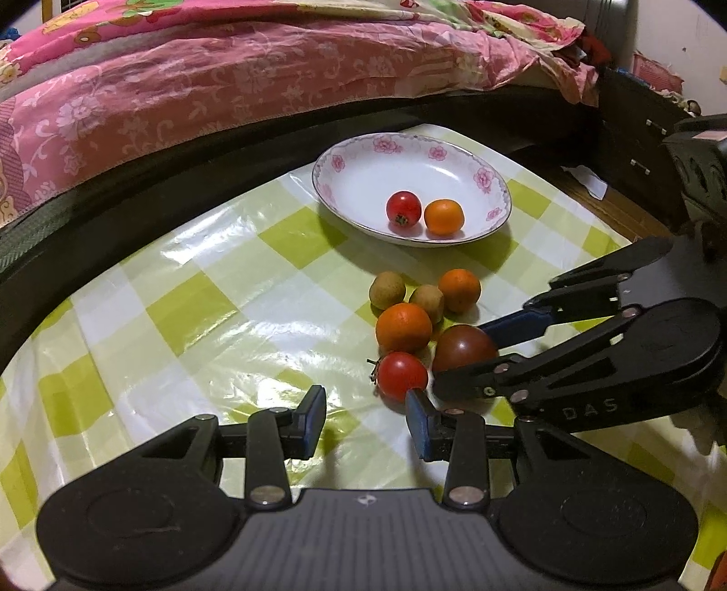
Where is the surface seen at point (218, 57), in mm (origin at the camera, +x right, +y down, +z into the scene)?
(-132, -230, 215)

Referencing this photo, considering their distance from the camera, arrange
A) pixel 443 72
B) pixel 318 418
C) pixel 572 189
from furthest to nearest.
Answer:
pixel 572 189 > pixel 443 72 > pixel 318 418

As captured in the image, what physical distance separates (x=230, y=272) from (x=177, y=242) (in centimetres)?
6.4

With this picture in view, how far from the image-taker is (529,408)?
0.108m

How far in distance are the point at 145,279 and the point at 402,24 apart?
1.453 feet

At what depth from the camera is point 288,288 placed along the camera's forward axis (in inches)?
9.51

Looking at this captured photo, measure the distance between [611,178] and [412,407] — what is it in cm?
148.8

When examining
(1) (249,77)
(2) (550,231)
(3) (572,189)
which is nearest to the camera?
(1) (249,77)

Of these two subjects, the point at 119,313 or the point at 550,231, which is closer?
the point at 119,313

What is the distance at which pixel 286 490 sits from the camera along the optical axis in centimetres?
6.3

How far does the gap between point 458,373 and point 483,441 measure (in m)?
0.084

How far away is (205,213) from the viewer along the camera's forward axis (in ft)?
0.898

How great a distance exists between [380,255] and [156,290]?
0.182 metres

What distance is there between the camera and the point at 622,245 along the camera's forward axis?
0.304m

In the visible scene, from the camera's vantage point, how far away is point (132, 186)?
0.225 meters

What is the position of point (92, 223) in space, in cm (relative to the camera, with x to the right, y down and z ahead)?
(-23.0, -7.7, 20.8)

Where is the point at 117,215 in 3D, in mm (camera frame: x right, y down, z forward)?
(-212, -85, 222)

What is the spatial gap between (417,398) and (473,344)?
0.062 m

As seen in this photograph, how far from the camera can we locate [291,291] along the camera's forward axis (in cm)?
24.0

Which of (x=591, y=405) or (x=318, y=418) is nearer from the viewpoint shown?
(x=591, y=405)

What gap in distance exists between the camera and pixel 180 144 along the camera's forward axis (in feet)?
0.783

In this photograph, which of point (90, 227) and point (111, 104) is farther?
point (90, 227)

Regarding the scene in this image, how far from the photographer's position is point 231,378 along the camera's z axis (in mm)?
193
